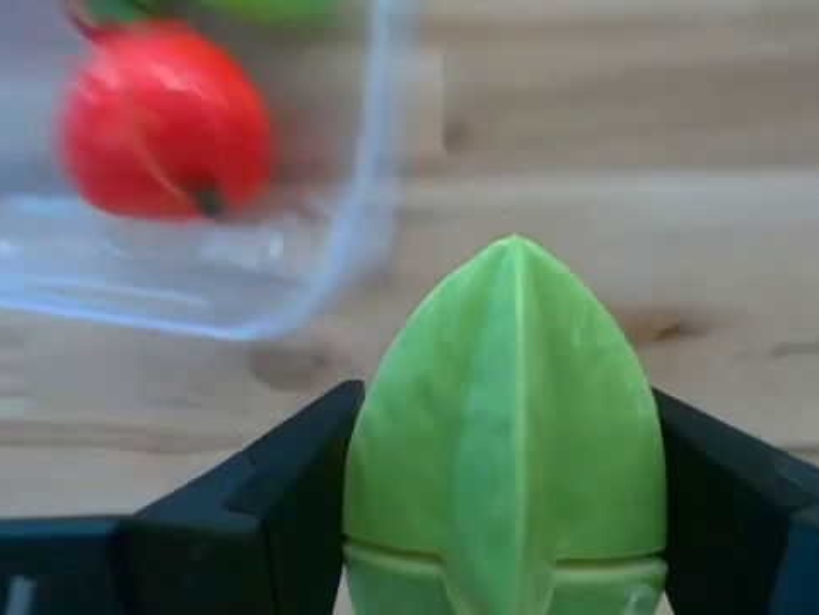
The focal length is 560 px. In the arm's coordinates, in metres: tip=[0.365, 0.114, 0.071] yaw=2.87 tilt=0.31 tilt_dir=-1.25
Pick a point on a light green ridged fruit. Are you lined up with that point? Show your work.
Light green ridged fruit: pixel (505, 426)
Going straight down, the gripper lands at: (493, 406)
Gap right in the image ≈ 0.005 m
Gap up in the image ≈ 0.005 m (measured parallel to the ground, though from here the point appears below the landing spot)
Image right, in the arm's axes = (cos(yaw), sin(yaw)) = (cos(2.87), sin(2.87)) = (-0.963, 0.268)
Image up, in the arm's axes = (-sin(yaw), cos(yaw)) = (-0.268, -0.963)
Move = gap right · image right + gap up · image up = 0.005 · (-0.963, 0.268) + 0.005 · (-0.268, -0.963) = (-0.006, -0.003) m
Goal = tip + move = (0.365, 0.114) + (-0.006, -0.003) = (0.359, 0.111) m
Distance to move = √((-0.006)² + (-0.003)²) = 0.007 m
Lined up (within 0.02 m)? 0.007 < 0.02, so yes
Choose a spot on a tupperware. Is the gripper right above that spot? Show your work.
Tupperware: pixel (374, 188)
Going straight down, the gripper lands at: (493, 406)
Gap right in the image ≈ -0.049 m
Gap up in the image ≈ 0.052 m
Image right, in the arm's axes = (cos(yaw), sin(yaw)) = (cos(2.87), sin(2.87)) = (-0.963, 0.268)
Image up, in the arm's axes = (-sin(yaw), cos(yaw)) = (-0.268, -0.963)
Move = gap right · image right + gap up · image up = -0.049 · (-0.963, 0.268) + 0.052 · (-0.268, -0.963) = (0.033, -0.063) m
Goal = tip + move = (0.365, 0.114) + (0.033, -0.063) = (0.398, 0.051) m
Distance to move = √(0.033² + (-0.063)²) = 0.071 m
Lined up (within 0.02 m)? 0.071 ≥ 0.02, so no
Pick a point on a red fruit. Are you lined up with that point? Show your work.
Red fruit: pixel (161, 118)
Going straight down, the gripper lands at: (493, 406)
Gap right in the image ≈ -0.104 m
Gap up in the image ≈ 0.070 m
Image right, in the arm's axes = (cos(yaw), sin(yaw)) = (cos(2.87), sin(2.87)) = (-0.963, 0.268)
Image up, in the arm's axes = (-sin(yaw), cos(yaw)) = (-0.268, -0.963)
Move = gap right · image right + gap up · image up = -0.104 · (-0.963, 0.268) + 0.070 · (-0.268, -0.963) = (0.081, -0.095) m
Goal = tip + move = (0.365, 0.114) + (0.081, -0.095) = (0.446, 0.019) m
Distance to move = √(0.081² + (-0.095)²) = 0.125 m
Lined up (within 0.02 m)? 0.125 ≥ 0.02, so no
